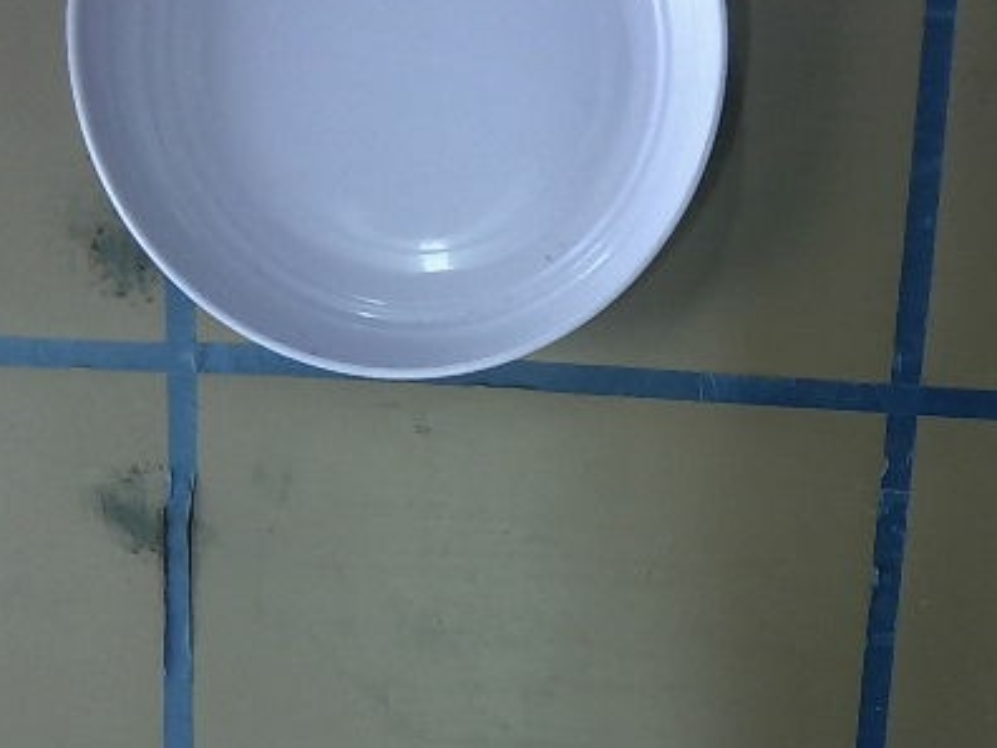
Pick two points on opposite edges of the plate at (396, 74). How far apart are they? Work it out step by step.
True size ~ 19.6 cm
Opposite edges: (76, 103), (718, 103)
Size in pixels = 718 - 76 = 642 px
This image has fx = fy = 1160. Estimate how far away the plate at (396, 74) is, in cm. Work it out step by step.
Distance = focal length * true size / size in pixels = 1160 * 19.6 / 642 = 35.4 cm
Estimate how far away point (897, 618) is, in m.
0.394
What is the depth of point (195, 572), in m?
0.402
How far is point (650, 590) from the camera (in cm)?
39.6
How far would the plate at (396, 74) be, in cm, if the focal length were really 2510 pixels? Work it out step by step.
Distance = focal length * true size / size in pixels = 2510 * 19.6 / 642 = 76.6 cm
